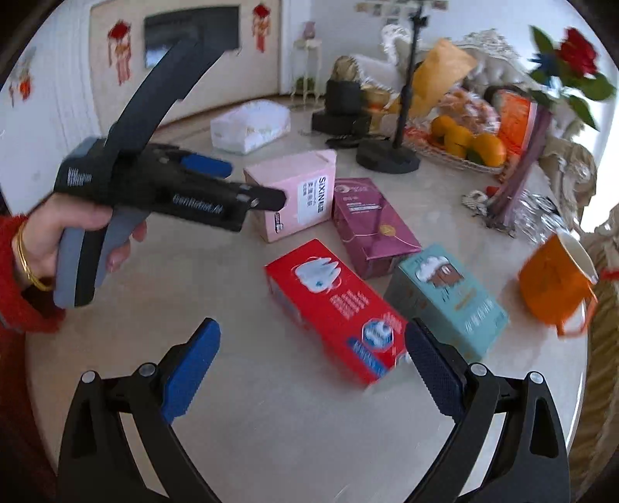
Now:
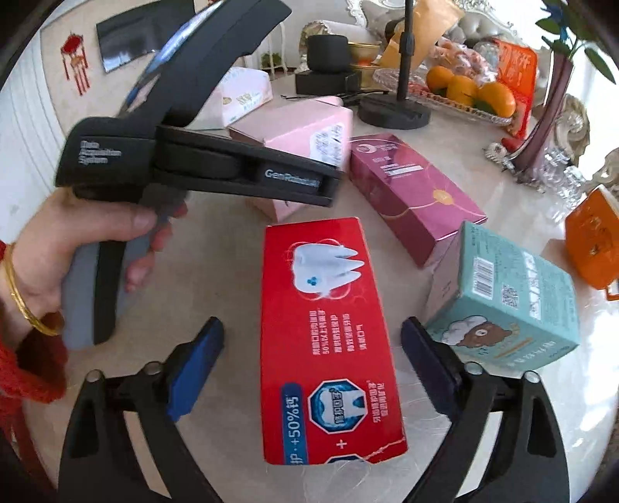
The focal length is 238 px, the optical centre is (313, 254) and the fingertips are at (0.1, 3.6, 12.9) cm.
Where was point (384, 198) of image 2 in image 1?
[344, 227]
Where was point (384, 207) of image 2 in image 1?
[343, 234]
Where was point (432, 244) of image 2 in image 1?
[366, 263]
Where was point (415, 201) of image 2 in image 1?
[363, 231]
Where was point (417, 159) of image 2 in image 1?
[379, 200]
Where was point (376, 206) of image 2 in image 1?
[340, 233]
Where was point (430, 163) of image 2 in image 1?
[389, 204]
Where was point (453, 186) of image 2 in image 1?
[400, 222]
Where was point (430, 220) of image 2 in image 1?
[369, 247]
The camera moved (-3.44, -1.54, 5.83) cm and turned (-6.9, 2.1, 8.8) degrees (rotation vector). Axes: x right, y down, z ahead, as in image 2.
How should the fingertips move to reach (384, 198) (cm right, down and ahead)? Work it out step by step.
Match in image 1: (344, 227)
Lens distortion: small
Corrected for the turn = (344, 227) rotated by (6.9, -2.1, -8.8) degrees = (329, 194)
Shift in x = 329 - 384 = -55 px
Pixels from centre = 329 - 313 = 16 px
Depth = (focal length * move right - pixels from centre * move ahead) / shift = (238 * (-3.44) - 16 * 5.83) / (-55) = (-818.72 - 93.28) / (-55) = -912 / (-55) = 16.6 cm
Right of the camera ~ 5.2 cm
Down from the camera ~ -4.1 cm
From the fingertips = (right, down, depth) - fingertips = (5.2, -4.1, 16.6) - (0.1, 3.6, 12.9) = (5.1, -7.7, 3.7) cm
Between the fingers? no
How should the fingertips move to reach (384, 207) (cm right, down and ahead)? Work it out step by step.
Match in image 1: (343, 234)
Lens distortion: small
Corrected for the turn = (343, 234) rotated by (6.9, -2.1, -8.8) degrees = (329, 201)
Shift in x = 329 - 384 = -55 px
Pixels from centre = 329 - 313 = 16 px
Depth = (focal length * move right - pixels from centre * move ahead) / shift = (238 * (-3.44) - 16 * 5.83) / (-55) = (-818.72 - 93.28) / (-55) = -912 / (-55) = 16.6 cm
Right of the camera ~ 5.2 cm
Down from the camera ~ -3.4 cm
From the fingertips = (right, down, depth) - fingertips = (5.2, -3.4, 16.6) - (0.1, 3.6, 12.9) = (5.1, -7.0, 3.7) cm
Between the fingers? no
